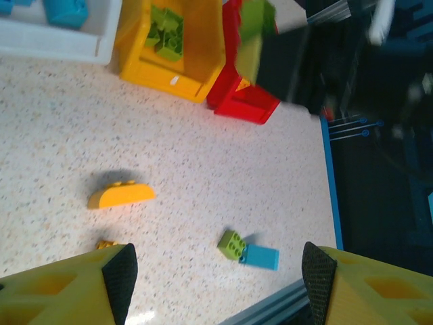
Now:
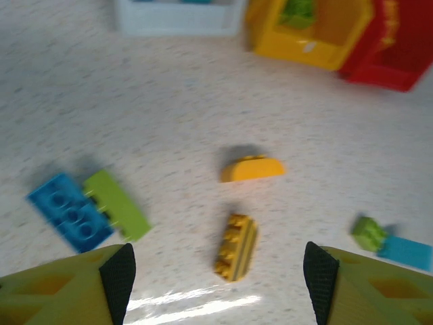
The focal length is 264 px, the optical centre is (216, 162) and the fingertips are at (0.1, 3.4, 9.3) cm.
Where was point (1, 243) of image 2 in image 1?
out of view
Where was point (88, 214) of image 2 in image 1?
out of view
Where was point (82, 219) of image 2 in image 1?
out of view
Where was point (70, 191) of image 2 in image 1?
out of view
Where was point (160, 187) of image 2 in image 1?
[13, 219]
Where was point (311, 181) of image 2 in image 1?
[182, 202]
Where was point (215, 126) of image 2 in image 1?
[84, 152]
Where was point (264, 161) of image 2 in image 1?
[135, 186]
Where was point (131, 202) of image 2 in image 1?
out of view
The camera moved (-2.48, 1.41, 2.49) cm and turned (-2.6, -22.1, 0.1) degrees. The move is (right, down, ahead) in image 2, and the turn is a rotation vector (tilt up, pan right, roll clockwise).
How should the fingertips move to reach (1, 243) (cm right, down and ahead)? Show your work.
Same point in image 1: out of view, so can't triangulate
Depth by eye ≈ 20.3 cm
Right of the camera ≈ -16.8 cm
Down from the camera ≈ 6.3 cm
From the fingertips = (right, down, depth) - fingertips = (-16.8, 6.3, 20.3) - (0.1, 3.4, 9.3) = (-16.9, 2.9, 11.0) cm
If I closed now, would that point be between the fingertips? no
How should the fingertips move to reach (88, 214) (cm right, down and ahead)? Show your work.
Same point in image 1: out of view, so can't triangulate
Depth by eye ≈ 20.9 cm
Right of the camera = (x - centre x) × depth / focal length = (88 - 216) × 20.9 / 264 = -10.1 cm
Down from the camera = (y - centre y) × depth / focal length = (214 - 162) × 20.9 / 264 = 4.1 cm
From the fingertips = (right, down, depth) - fingertips = (-10.1, 4.1, 20.9) - (0.1, 3.4, 9.3) = (-10.2, 0.7, 11.6) cm
If I closed now, would that point be between the fingertips? no
